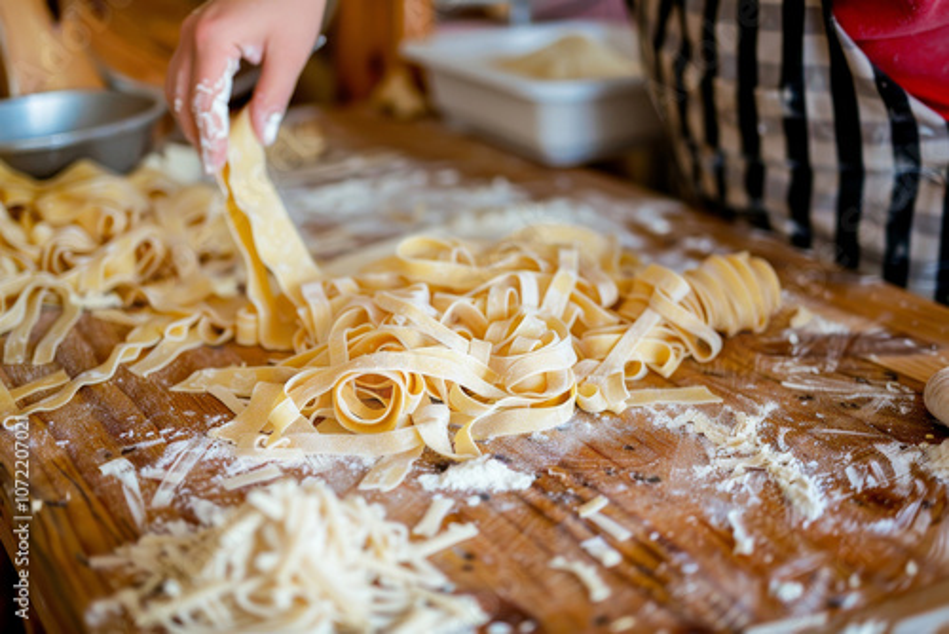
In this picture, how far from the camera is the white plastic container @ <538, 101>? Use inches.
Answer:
I'd say 48.6 in.
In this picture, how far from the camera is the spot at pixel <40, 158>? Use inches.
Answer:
I'd say 41.7 in.
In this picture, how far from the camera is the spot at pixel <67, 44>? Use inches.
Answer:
I'd say 52.4 in.
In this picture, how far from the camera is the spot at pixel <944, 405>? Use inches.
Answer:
I'd say 32.4 in.
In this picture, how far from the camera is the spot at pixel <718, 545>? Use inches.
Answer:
I'd say 29.2 in.
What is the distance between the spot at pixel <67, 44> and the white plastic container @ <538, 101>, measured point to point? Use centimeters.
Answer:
Around 47.1 cm.
